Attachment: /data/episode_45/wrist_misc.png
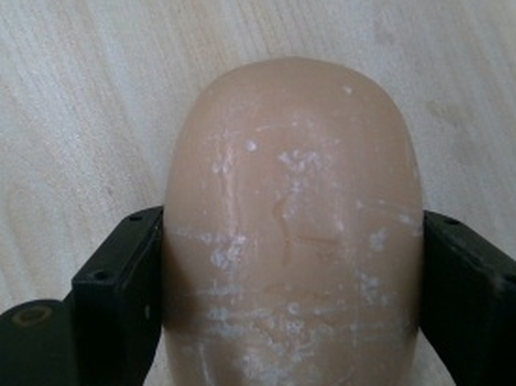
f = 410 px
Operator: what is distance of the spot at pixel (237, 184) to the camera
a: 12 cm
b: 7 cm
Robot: b
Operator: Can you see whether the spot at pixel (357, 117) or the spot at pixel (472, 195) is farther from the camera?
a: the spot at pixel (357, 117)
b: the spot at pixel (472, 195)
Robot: b
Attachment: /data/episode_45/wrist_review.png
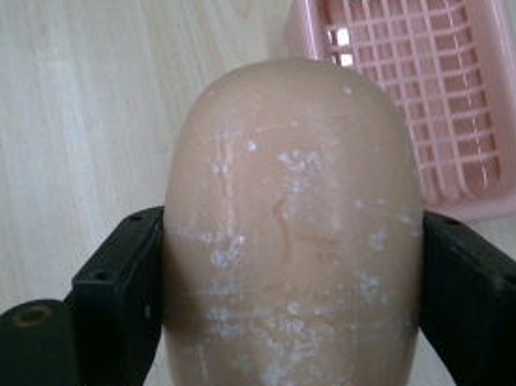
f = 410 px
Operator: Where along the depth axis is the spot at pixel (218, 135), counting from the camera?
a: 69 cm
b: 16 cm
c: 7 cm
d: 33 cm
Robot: c
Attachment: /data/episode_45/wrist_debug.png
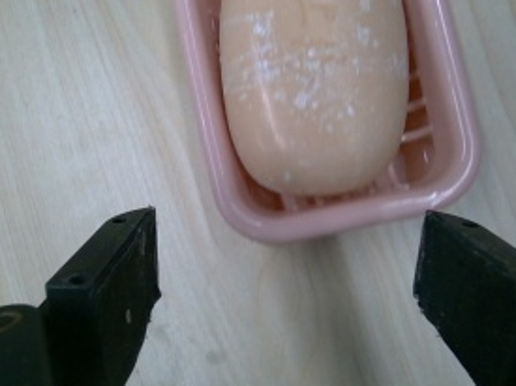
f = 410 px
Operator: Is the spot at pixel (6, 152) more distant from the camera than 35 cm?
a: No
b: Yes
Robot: a
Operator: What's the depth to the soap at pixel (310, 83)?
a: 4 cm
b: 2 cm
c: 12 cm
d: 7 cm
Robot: c
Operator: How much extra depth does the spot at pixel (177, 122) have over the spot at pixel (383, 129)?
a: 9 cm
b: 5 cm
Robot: b
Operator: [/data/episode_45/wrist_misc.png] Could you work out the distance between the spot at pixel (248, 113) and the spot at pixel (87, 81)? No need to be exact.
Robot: 6 cm
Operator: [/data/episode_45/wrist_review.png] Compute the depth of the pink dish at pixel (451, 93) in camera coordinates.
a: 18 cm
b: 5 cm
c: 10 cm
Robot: a
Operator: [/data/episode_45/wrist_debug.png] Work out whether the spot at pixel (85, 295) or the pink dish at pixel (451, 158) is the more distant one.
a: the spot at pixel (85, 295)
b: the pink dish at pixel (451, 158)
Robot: b
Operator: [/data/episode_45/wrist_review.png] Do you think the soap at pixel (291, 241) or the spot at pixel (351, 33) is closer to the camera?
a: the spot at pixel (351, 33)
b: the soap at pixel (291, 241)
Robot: b
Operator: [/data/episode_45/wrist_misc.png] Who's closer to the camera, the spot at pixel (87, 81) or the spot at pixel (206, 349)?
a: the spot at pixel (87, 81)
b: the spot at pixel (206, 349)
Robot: b
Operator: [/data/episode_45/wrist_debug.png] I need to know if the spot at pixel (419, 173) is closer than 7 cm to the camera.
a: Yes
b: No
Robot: b
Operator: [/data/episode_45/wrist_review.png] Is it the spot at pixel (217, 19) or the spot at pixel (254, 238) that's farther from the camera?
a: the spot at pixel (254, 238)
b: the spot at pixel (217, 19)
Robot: b
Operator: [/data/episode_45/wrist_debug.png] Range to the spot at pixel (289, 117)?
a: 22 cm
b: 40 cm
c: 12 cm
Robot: c
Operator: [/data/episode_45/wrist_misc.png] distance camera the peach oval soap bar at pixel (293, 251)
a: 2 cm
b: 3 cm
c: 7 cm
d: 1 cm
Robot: c
